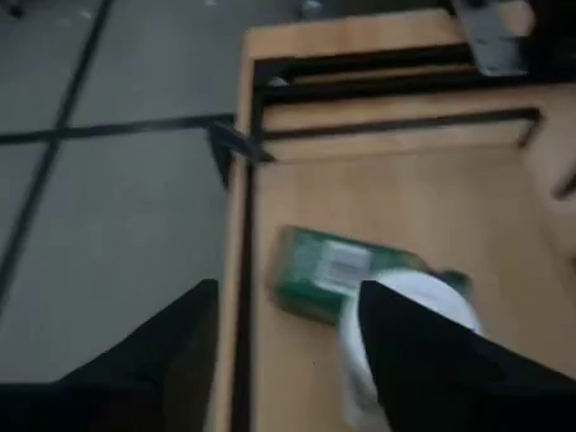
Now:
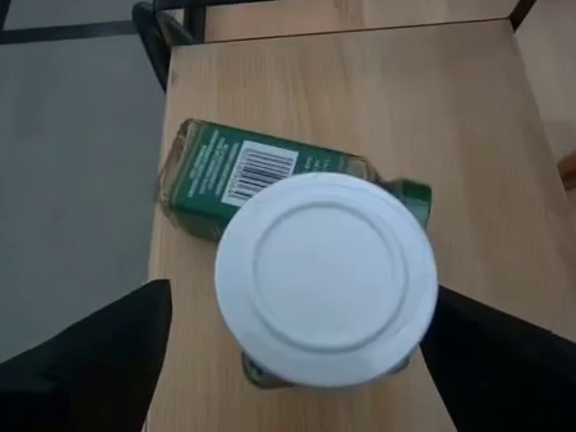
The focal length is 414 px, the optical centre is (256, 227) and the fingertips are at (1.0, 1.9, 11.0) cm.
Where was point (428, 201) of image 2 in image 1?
[469, 287]
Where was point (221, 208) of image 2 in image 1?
[314, 291]
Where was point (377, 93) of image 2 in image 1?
[420, 201]
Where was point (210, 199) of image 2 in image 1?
[306, 283]
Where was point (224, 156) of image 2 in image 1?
[316, 253]
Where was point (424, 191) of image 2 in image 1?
[465, 279]
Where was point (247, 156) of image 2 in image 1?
[333, 253]
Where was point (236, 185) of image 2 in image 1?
[325, 274]
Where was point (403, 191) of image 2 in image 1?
[451, 280]
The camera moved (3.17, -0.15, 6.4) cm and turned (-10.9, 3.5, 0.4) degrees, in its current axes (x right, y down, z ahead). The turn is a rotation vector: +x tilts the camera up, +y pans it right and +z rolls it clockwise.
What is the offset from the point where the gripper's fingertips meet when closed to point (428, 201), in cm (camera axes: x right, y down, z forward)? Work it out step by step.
In image 1: (469, 287)
Lens distortion: small
With the camera's turn undone = (469, 287) rotated by (10.9, -3.5, -0.4) degrees = (436, 206)
Parallax in x = 436 - 428 = 8 px, too small to triangulate
Depth ≈ 15.6 cm
Right of the camera = (x - centre x) × depth / focal length = (428 - 256) × 15.6 / 414 = 6.5 cm
Down from the camera = (y - centre y) × depth / focal length = (201 - 227) × 15.6 / 414 = -1.0 cm
Offset = (right, down, depth) - fingertips = (6.5, -1.0, 15.6) - (1.0, 1.9, 11.0) = (5.5, -2.9, 4.6) cm
Between the fingers? no
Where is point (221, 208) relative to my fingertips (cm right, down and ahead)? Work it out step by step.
In image 1: (314, 291)
Lens distortion: small
With the camera's turn undone = (314, 291) rotated by (10.9, -3.5, -0.4) degrees = (288, 211)
Parallax in x = 288 - 221 = 67 px
Pixels from centre = 288 - 256 = 32 px
Depth = (focal length × move right - pixels from centre × move ahead) / parallax = (414 × 3.17 - 32 × 6.4) / 67 = (1312.38 - 204.8) / 67 = 1107.58 / 67 = 16.5 cm
Right of the camera = (x - centre x) × depth / focal length = (221 - 256) × 16.5 / 414 = -1.4 cm
Down from the camera = (y - centre y) × depth / focal length = (208 - 227) × 16.5 / 414 = -0.8 cm
Offset = (right, down, depth) - fingertips = (-1.4, -0.8, 16.5) - (1.0, 1.9, 11.0) = (-2.4, -2.7, 5.5) cm
Between the fingers? no
